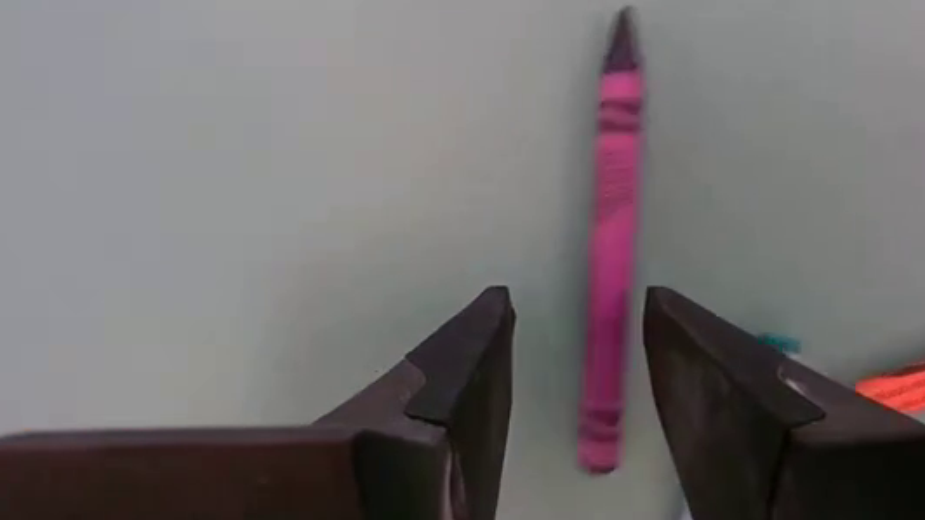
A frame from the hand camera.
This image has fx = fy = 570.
If you measured the pink crayon seen at [609, 247] with a tape, what would you get along its longest side, in centimeters? 9.3 centimetres
